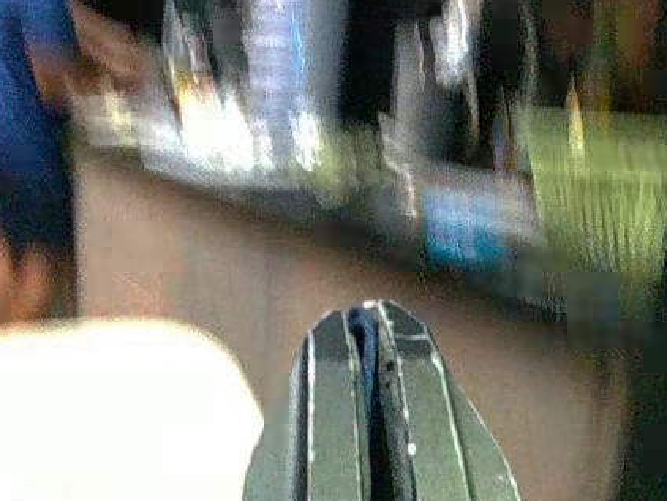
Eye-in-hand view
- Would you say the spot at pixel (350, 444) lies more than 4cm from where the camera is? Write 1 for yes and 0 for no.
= 1
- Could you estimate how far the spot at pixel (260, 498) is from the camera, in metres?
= 0.072
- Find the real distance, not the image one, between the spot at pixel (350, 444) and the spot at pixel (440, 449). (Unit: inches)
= 0.4
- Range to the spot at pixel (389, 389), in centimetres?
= 8.3
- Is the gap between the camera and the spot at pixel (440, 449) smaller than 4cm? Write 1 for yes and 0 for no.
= 0
